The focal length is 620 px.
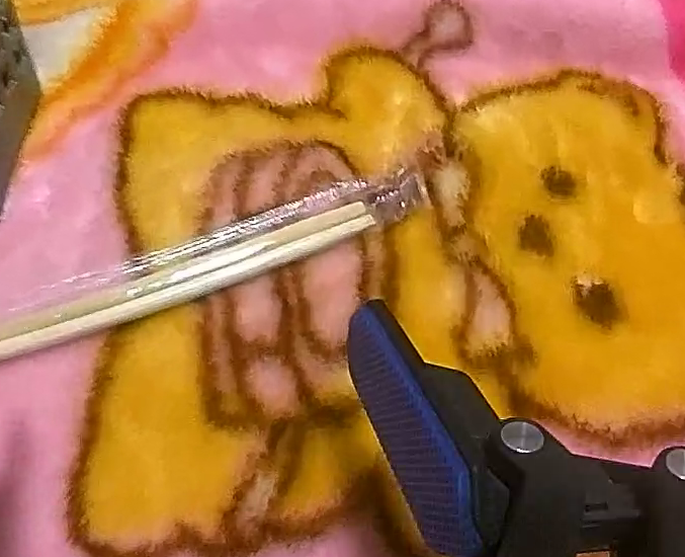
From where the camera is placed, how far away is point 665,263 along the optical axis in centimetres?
17.9

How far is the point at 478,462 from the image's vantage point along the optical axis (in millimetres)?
85

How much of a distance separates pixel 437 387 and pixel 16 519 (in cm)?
10.8

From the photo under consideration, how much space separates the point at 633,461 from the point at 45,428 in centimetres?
15.4

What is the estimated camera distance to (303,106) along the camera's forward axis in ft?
0.693

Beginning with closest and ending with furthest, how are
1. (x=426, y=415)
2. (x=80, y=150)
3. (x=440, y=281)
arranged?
1. (x=426, y=415)
2. (x=440, y=281)
3. (x=80, y=150)

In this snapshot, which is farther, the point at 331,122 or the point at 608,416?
the point at 331,122

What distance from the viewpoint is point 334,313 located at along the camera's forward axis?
17.1 centimetres

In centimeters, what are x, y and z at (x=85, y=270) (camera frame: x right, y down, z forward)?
(-7.5, -0.1, 17.3)

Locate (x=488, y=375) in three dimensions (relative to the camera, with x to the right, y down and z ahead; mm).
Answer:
(39, 26, 161)

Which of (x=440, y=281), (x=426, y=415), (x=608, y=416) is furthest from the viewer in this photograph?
(x=440, y=281)

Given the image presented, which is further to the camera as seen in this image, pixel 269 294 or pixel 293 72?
pixel 293 72

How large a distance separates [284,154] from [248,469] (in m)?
0.102

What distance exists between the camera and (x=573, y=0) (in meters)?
0.232

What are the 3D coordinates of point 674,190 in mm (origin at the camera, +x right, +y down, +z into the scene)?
(118, -23, 193)

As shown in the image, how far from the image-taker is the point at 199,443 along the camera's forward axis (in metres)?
0.150

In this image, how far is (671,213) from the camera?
18.9cm

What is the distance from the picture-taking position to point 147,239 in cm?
18.1

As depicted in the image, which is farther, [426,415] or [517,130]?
[517,130]

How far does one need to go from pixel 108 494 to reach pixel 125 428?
0.018 meters

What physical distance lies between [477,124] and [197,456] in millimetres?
139

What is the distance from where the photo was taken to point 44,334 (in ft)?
0.519

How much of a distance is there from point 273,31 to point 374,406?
170 mm
